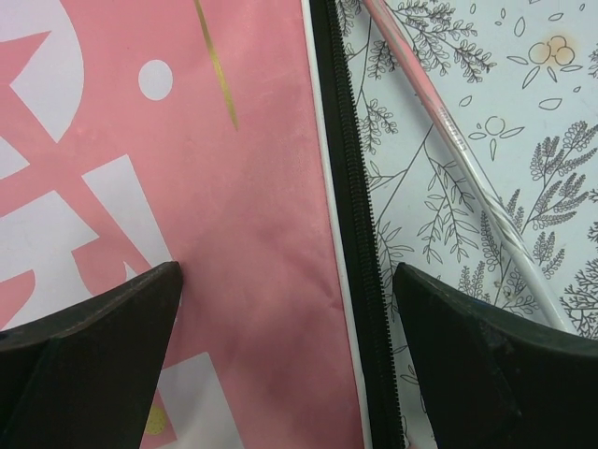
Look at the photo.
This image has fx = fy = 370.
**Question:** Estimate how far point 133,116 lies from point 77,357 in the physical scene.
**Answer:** About 0.102 m.

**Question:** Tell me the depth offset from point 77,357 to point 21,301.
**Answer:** It's 0.072 m deeper.

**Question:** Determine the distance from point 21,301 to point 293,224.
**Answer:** approx 0.118 m

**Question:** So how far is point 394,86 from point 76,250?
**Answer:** Somewhere around 0.152 m.

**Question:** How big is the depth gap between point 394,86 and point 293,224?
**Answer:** About 0.023 m further away.

